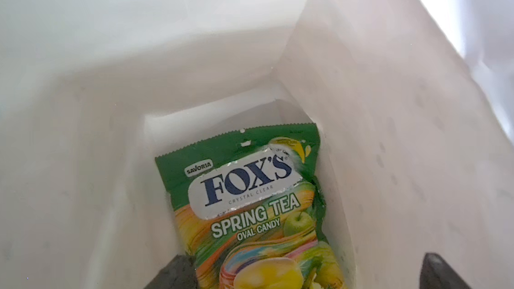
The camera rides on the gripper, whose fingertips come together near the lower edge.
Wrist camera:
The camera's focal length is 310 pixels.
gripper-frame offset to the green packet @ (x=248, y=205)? left 4.2 centimetres, down 9.5 centimetres, forward 12.6 centimetres
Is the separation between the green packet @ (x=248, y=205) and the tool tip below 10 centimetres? no
